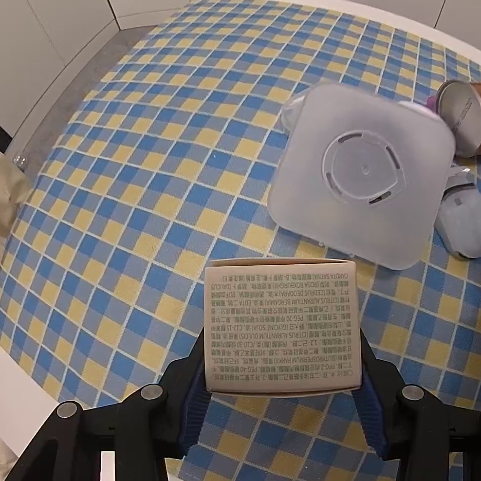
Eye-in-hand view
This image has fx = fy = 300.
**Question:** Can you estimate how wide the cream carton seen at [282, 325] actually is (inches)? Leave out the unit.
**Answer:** 1.9

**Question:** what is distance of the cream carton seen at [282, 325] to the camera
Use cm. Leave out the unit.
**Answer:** 8.9

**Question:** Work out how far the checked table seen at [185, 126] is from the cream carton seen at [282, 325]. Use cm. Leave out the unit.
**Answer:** 15.9

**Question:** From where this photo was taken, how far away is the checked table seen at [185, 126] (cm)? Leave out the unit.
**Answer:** 18.3

